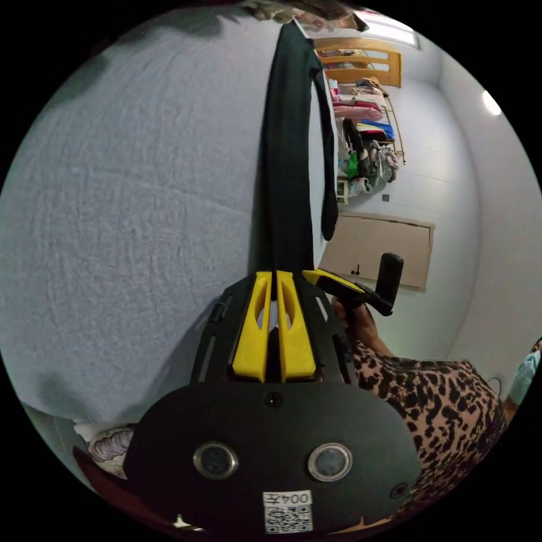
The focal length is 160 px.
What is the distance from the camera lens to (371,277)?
9.552 feet

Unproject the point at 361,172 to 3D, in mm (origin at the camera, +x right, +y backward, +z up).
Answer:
(1481, -2129, 1765)

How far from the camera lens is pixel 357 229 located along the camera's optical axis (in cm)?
287.7

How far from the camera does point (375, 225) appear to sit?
267.4 cm

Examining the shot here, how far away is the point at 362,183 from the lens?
2.210 metres

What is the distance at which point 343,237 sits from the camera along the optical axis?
3041 millimetres

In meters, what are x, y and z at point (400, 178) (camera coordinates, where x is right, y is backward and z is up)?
(2.474, -2.155, 1.919)

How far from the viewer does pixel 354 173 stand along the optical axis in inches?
84.69

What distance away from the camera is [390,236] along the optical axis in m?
2.555

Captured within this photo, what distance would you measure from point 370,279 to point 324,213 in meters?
2.951

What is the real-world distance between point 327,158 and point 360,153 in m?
2.346

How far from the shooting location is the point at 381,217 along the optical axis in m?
2.567

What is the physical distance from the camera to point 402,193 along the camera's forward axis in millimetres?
2242

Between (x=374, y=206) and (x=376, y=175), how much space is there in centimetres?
70.7

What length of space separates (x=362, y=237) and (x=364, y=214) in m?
0.468

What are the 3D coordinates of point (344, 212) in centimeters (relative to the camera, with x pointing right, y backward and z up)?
(145.0, -292.8, 131.7)

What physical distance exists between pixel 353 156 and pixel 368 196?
0.984m
